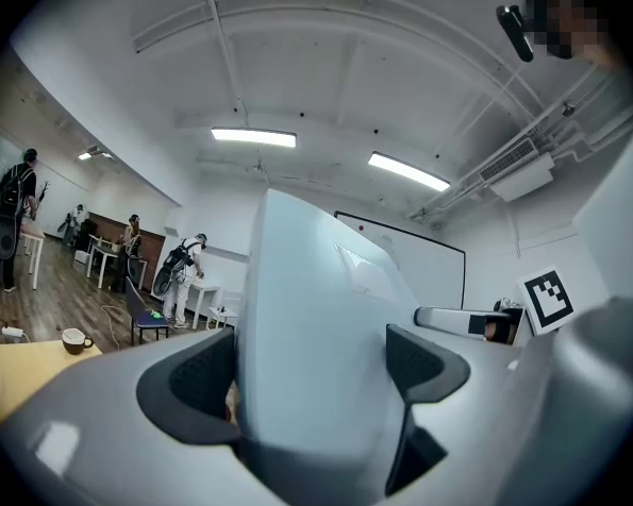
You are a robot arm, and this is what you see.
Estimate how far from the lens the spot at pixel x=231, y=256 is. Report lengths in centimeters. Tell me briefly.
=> The camera sees the spot at pixel x=231, y=256 at a depth of 308 centimetres.
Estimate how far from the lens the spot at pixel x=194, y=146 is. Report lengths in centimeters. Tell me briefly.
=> The camera sees the spot at pixel x=194, y=146 at a depth of 250 centimetres.
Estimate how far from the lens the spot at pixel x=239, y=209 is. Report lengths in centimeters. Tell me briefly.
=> The camera sees the spot at pixel x=239, y=209 at a depth of 316 centimetres.
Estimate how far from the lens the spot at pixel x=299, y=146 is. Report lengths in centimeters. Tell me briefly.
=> The camera sees the spot at pixel x=299, y=146 at a depth of 246 centimetres.
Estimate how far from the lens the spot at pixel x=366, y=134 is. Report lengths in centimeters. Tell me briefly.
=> The camera sees the spot at pixel x=366, y=134 at a depth of 204 centimetres.
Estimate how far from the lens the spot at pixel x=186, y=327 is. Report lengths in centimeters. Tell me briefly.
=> The camera sees the spot at pixel x=186, y=327 at a depth of 215 centimetres.
